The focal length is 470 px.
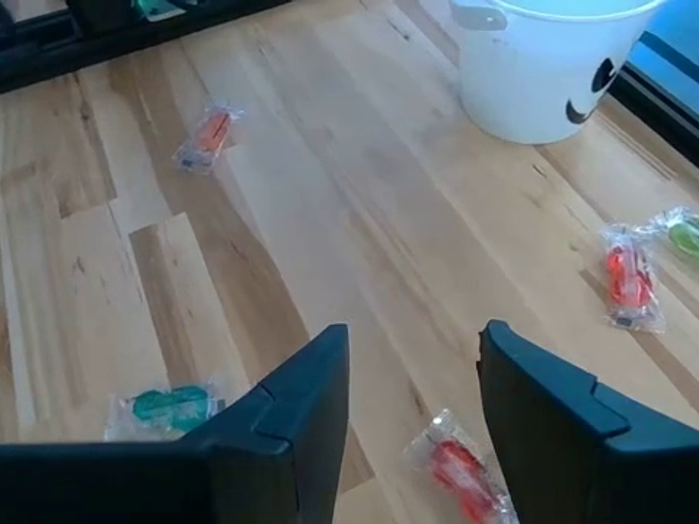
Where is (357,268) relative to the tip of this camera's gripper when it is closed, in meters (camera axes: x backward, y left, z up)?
(-0.217, 0.010, 0.014)

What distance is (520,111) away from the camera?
343 millimetres

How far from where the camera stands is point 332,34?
1.534 ft

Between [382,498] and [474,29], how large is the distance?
295mm

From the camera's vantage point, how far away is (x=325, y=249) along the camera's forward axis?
33.5 centimetres

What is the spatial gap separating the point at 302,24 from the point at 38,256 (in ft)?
1.060

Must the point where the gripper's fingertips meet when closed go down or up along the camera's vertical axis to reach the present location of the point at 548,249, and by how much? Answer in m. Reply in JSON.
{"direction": "up", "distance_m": 0.027}

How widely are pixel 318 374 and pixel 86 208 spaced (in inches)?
14.15

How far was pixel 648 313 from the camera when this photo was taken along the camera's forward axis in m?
0.289

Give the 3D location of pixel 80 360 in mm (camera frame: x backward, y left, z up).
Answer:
(-306, 169, -62)

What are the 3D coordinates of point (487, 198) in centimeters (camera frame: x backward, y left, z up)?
(-34.7, -10.3, 4.7)

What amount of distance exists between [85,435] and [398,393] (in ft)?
0.602

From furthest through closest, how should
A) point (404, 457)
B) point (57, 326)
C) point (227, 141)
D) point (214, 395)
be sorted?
point (227, 141), point (57, 326), point (214, 395), point (404, 457)

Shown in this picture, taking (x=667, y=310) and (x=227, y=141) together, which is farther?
(x=227, y=141)

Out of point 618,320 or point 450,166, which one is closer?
point 618,320

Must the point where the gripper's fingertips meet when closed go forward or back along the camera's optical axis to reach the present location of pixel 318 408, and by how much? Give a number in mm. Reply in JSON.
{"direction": "back", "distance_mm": 39}

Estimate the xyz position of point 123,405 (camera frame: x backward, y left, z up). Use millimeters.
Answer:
(-287, 135, -86)

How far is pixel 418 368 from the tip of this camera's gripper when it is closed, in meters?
0.184

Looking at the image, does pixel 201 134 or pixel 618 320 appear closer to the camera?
pixel 618 320

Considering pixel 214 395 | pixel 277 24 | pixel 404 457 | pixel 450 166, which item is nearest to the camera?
pixel 404 457

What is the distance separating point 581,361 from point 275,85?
340mm

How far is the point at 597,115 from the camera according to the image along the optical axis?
15.06 inches

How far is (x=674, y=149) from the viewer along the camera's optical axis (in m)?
0.357

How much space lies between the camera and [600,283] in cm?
30.3

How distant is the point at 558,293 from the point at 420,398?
116 millimetres

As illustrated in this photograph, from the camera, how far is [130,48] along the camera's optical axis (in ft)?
1.543

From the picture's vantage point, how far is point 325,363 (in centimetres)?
8.2
